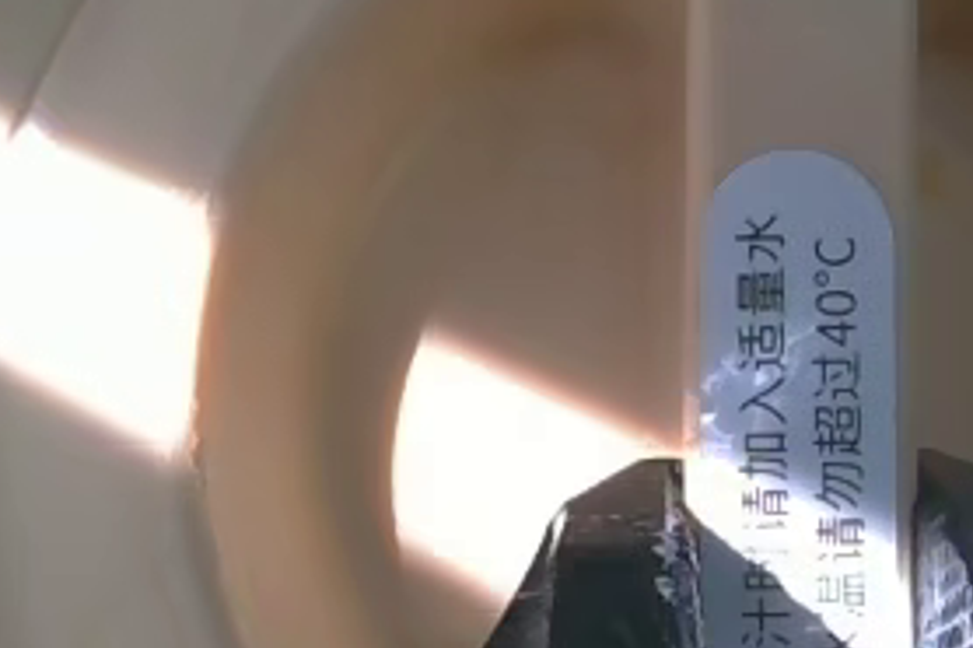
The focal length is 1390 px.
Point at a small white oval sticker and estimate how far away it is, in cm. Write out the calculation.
Position in the image: (792, 467)
Endpoints: (689, 466), (892, 458)
Apparent span = √((892 − 689)² + (466 − 458)²) = 203 px
True span ≈ 1.3 cm
Depth = focal length × true span ÷ apparent span = 1390 × 1.3 ÷ 203 = 8.9 cm
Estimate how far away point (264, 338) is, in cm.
11.1
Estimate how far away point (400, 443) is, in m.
0.118
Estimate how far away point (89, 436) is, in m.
0.103
